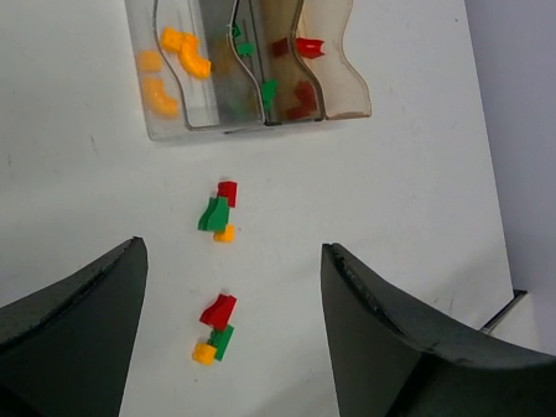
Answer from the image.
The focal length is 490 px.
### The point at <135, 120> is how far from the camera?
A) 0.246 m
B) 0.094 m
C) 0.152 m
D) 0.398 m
D

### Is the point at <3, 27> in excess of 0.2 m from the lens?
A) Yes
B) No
A

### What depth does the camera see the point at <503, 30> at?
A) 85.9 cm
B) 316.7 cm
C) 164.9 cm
A

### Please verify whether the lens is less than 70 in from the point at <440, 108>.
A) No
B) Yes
B

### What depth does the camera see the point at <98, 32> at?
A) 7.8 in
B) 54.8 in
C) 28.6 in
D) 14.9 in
D

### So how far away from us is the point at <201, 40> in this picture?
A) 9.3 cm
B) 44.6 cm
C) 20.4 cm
B

